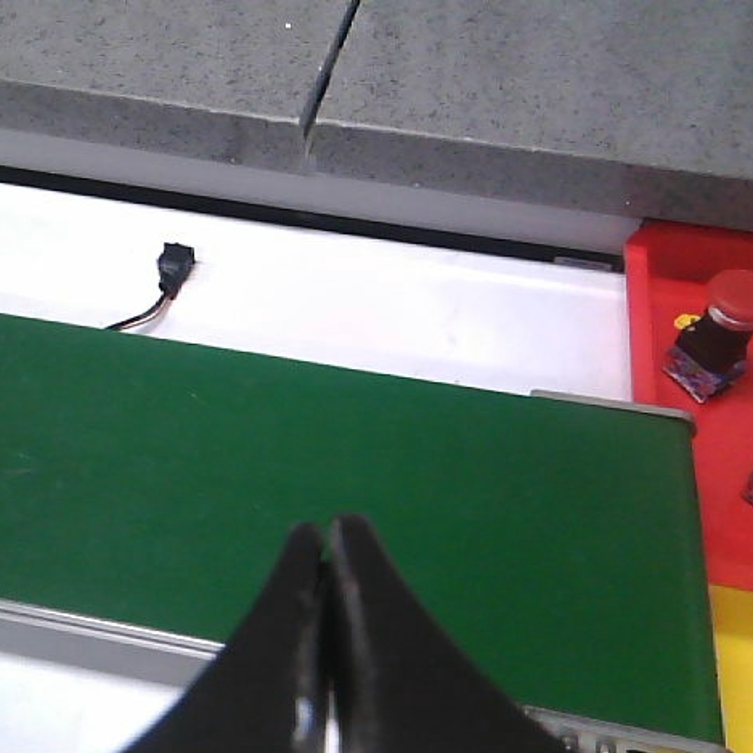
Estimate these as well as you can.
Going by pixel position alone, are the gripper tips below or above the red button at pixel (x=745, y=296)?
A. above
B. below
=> B
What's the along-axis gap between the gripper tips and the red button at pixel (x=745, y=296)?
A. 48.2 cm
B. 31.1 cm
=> B
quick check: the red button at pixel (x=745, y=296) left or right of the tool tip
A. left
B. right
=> B
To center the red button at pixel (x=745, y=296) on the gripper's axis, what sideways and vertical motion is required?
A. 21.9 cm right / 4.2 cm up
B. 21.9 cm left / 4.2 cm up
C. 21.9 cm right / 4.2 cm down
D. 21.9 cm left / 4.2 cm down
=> C
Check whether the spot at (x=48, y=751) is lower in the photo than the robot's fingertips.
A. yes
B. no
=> A
